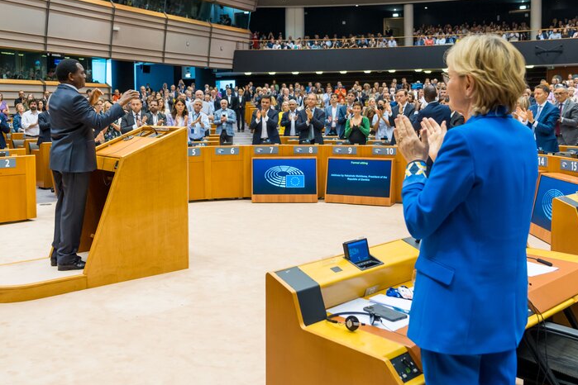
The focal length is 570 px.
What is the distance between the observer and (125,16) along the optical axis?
20.6 meters

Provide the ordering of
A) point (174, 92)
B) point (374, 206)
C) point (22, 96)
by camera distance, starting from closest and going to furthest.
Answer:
point (374, 206) → point (22, 96) → point (174, 92)

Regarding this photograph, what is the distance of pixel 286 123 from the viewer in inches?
445

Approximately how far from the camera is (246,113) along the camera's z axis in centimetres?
2071

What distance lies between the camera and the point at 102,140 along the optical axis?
318 inches

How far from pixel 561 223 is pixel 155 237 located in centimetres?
344

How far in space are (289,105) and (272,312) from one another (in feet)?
29.0

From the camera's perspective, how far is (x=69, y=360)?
3397mm

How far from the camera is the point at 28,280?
459cm

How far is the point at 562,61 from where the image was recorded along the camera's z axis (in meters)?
22.5

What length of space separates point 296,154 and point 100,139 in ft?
10.3

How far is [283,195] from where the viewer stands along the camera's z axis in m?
9.33

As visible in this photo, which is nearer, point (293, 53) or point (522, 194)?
point (522, 194)

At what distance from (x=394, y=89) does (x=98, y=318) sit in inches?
624

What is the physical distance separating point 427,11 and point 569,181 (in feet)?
87.1

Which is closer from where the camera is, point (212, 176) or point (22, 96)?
point (212, 176)

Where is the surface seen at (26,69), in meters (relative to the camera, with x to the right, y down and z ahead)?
(-8.30, -3.88, 17.98)

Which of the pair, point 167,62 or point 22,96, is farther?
point 167,62

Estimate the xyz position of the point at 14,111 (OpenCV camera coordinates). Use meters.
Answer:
(-8.42, -2.50, 17.47)

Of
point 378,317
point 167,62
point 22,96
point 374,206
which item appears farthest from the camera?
point 167,62

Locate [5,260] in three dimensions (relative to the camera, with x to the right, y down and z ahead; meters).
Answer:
(-2.84, 0.68, 5.71)

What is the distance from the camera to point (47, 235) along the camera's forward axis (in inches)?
272

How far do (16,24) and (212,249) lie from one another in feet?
47.0
